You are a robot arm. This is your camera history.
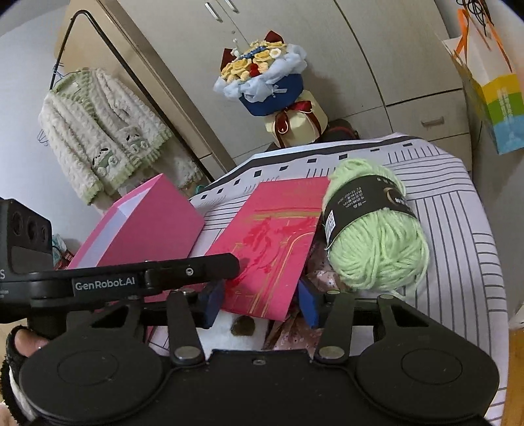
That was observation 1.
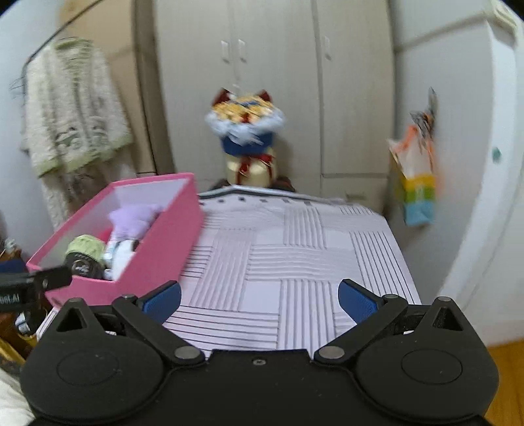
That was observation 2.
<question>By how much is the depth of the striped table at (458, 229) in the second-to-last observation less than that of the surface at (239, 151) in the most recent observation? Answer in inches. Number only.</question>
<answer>26.0</answer>
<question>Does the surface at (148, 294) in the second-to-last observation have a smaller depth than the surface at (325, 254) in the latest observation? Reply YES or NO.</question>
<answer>YES.</answer>
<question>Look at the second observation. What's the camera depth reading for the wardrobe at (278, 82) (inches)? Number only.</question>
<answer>35.1</answer>
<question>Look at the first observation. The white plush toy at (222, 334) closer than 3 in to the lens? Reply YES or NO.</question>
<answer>NO.</answer>
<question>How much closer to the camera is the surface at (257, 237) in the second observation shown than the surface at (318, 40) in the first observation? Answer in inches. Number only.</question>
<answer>7.1</answer>
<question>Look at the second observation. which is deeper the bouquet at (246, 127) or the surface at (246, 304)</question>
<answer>bouquet at (246, 127)</answer>
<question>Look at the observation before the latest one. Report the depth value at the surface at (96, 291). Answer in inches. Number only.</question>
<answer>4.0</answer>
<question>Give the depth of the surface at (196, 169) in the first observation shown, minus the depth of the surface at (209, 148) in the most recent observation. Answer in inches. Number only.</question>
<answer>10.3</answer>
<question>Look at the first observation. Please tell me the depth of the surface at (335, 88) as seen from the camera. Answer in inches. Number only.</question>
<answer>29.2</answer>
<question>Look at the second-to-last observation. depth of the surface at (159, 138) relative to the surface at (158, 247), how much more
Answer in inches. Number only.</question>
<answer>29.7</answer>
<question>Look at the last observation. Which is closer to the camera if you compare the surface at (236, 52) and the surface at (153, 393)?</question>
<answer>surface at (153, 393)</answer>
